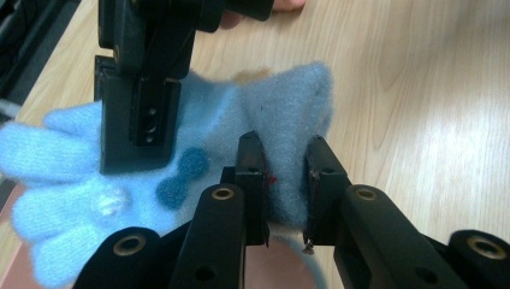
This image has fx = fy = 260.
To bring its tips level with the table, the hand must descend one hundred twenty-six millimetres.
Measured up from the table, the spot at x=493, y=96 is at zero millimetres.
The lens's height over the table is two hundred thirty-three millimetres.
